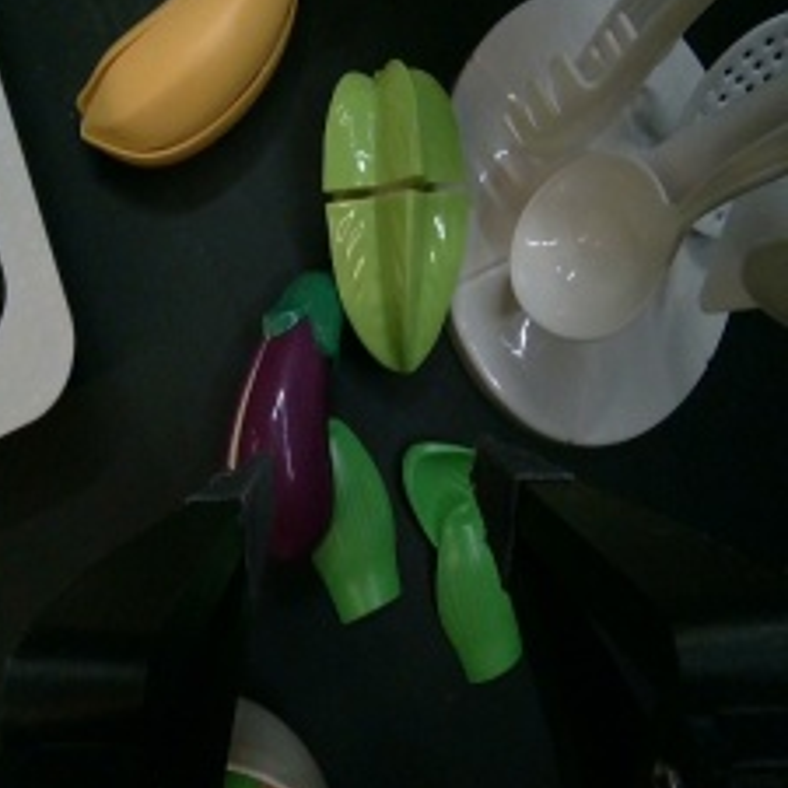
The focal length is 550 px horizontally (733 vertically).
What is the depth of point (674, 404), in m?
0.232
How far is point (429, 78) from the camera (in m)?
0.184
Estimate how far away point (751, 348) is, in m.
0.252
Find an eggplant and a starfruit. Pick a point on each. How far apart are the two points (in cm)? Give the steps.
Eggplant: at (285, 432), depth: about 17.8 cm
Starfruit: at (394, 204), depth: about 17.6 cm
Offset in the image plane: about 6.5 cm
Depth offset = 17.8 - 17.6 = 0.2 cm
Total distance = sqrt(offset in the image plane^2 + depth offset^2) = sqrt(6.5^2 + 0.2^2) = 6.5 cm
